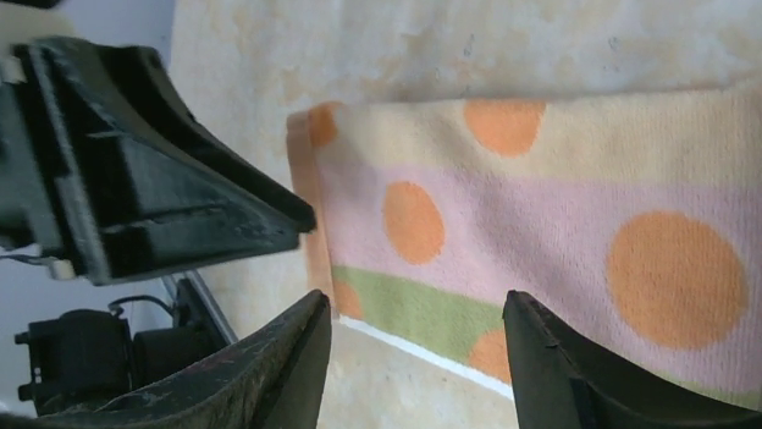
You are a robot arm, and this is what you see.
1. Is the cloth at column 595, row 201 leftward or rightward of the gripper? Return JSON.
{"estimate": "right"}
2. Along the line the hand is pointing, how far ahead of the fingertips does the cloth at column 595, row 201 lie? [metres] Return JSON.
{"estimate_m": 0.046}
